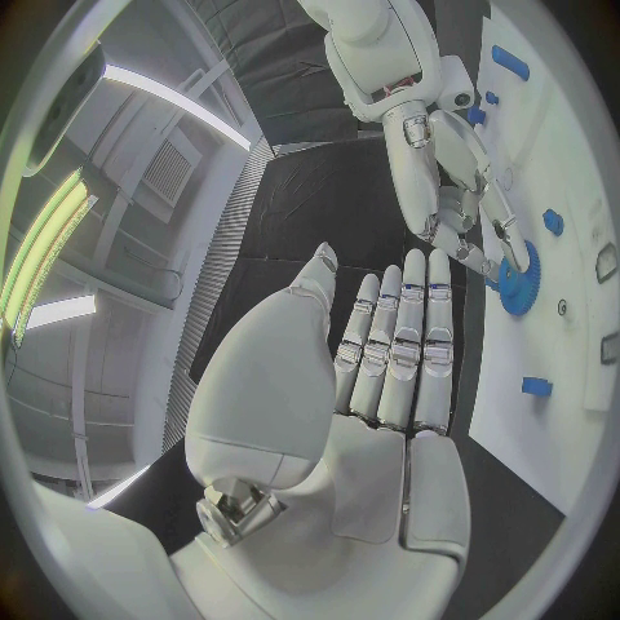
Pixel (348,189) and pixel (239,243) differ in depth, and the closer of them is pixel (348,189).
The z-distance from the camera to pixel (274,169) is 1.183 m.
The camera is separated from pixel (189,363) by 1.124 m.
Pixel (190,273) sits 1.395 m from the camera.
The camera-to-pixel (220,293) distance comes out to 1.152 m.
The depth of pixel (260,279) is 0.970 m.
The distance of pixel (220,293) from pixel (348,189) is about 1.002 m.
